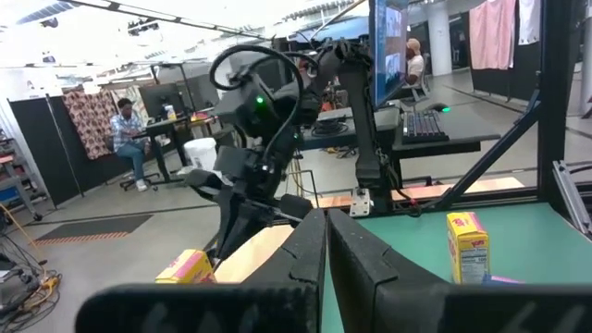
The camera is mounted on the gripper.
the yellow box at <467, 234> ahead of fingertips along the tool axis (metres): 0.277
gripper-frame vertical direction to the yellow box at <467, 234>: down
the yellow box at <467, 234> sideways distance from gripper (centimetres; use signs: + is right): 23.3
